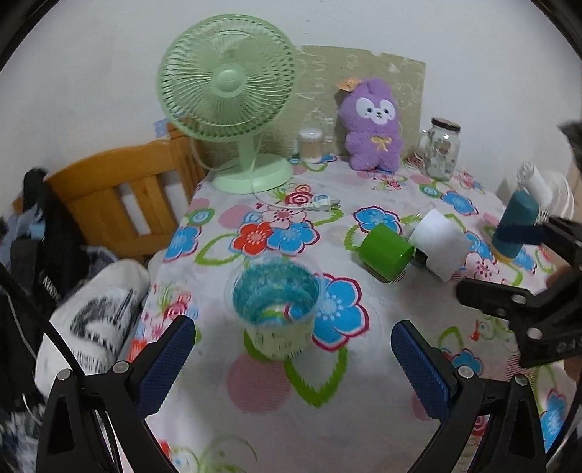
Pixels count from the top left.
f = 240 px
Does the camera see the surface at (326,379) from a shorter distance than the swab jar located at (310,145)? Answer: yes
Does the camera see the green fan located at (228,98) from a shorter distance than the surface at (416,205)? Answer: yes
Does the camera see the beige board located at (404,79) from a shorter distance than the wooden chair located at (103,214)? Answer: yes
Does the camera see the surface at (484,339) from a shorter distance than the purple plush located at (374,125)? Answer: yes
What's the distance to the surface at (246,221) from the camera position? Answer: ~36.3 cm
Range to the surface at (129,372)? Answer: ~5.7 cm
